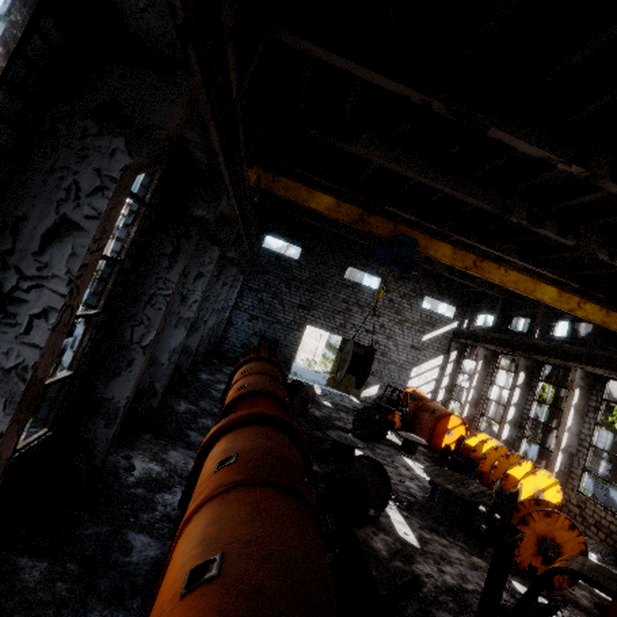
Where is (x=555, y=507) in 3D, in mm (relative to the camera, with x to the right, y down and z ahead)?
(7157, 5716, 12594)

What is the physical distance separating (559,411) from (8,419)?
82.0ft

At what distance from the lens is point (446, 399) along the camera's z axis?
1283 inches

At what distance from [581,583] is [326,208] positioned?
13715 millimetres

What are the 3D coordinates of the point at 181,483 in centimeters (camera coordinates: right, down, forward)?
(-286, 395, 1076)

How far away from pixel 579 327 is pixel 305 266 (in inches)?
705

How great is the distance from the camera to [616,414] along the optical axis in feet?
197

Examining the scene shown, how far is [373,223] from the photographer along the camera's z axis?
1500 centimetres

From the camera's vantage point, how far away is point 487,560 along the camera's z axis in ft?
40.6

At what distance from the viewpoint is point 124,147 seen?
13.6 feet

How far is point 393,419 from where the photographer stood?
2485 centimetres

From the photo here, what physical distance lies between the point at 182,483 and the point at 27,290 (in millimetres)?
7854

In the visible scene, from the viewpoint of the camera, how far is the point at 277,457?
7870 mm

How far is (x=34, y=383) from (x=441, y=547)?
11.5 metres

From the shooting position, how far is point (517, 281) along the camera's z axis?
1562 cm

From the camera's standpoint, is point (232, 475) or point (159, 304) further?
point (159, 304)

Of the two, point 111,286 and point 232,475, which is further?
point 111,286

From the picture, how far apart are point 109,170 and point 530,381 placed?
24893 millimetres

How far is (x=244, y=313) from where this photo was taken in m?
31.3

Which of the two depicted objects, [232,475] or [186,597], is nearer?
[186,597]

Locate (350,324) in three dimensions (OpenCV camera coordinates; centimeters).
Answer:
(319, 112, 3208)

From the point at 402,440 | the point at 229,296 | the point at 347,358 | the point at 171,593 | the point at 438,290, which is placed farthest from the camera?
the point at 438,290

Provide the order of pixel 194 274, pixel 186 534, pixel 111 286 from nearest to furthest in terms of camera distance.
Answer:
pixel 186 534
pixel 111 286
pixel 194 274
